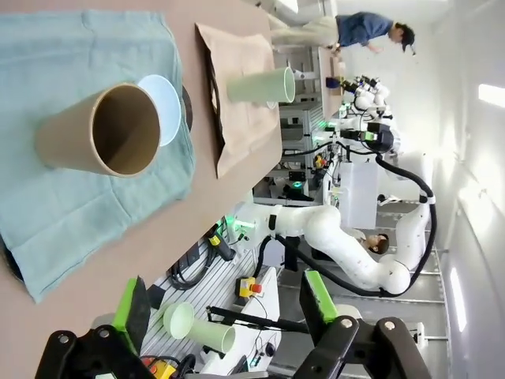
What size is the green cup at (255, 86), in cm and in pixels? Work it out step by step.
True size ~ 17.5 cm
Edges: (227, 88), (295, 84)
Apparent size = sqrt((295 - 227)**2 + (88 - 84)**2) = 68 px
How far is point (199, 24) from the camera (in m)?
0.568
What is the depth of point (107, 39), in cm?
34.8
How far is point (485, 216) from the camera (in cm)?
250.8
